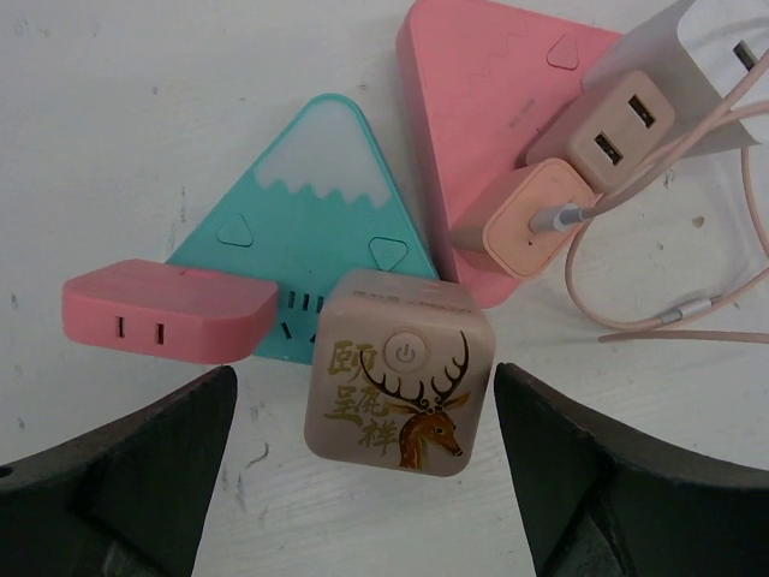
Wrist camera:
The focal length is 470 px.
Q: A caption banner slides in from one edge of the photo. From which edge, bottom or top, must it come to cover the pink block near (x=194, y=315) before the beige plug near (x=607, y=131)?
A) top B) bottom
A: B
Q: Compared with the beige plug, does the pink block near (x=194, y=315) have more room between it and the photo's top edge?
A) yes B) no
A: A
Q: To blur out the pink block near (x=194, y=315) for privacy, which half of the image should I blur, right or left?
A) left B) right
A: A
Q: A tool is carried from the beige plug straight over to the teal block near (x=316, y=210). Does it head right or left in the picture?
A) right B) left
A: B
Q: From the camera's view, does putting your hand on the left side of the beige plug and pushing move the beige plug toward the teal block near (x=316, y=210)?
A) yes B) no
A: B
